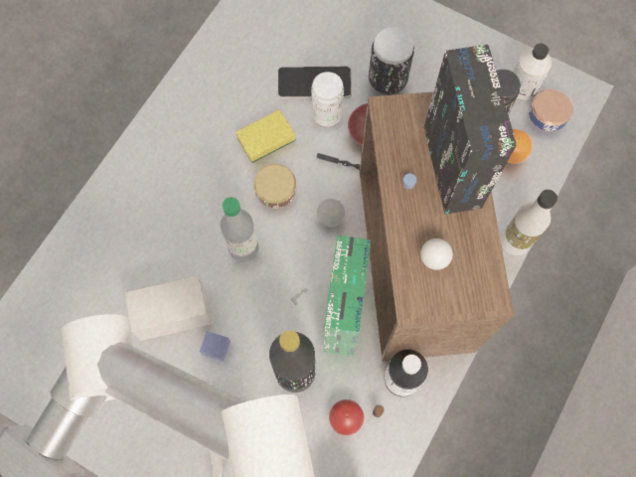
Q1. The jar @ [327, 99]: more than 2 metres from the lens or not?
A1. No.

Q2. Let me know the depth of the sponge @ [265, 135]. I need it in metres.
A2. The sponge @ [265, 135] has a depth from the camera of 1.57 metres.

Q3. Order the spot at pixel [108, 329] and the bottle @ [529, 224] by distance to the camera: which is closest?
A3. Checking the spot at pixel [108, 329] against the bottle @ [529, 224], the one with less depth is the spot at pixel [108, 329].

